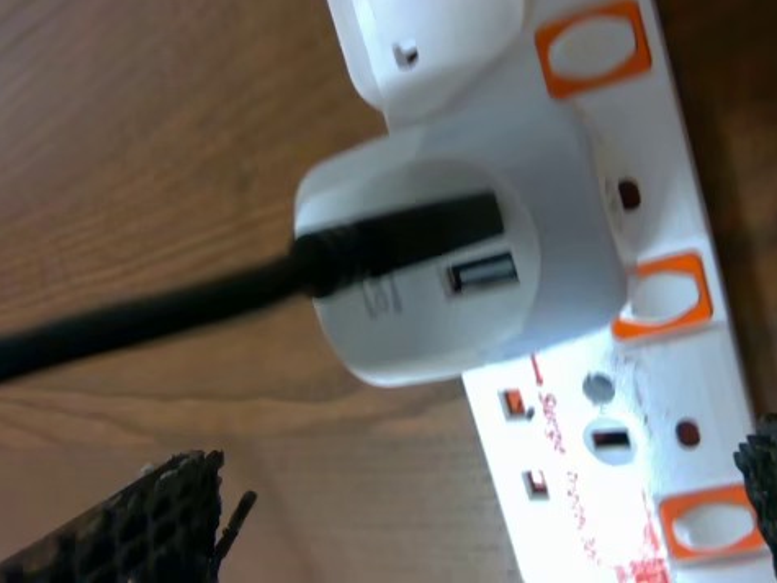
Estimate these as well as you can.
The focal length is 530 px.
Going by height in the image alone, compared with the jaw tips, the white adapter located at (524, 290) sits higher.
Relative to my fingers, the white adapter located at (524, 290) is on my right.
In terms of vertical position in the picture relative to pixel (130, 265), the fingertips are further down.
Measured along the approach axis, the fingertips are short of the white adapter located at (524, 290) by 0.4 in.
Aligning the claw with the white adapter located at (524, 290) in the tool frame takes 0.4 in to the right and 1.3 in up.
